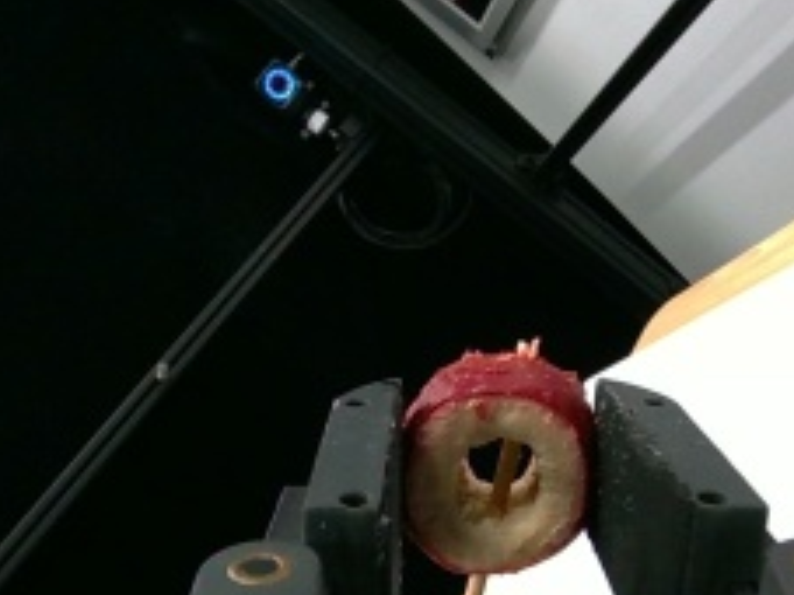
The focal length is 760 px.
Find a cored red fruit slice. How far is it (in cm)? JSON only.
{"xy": [494, 397], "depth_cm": 10.3}
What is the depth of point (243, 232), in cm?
135.3
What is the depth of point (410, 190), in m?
1.502
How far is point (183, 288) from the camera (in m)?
1.289
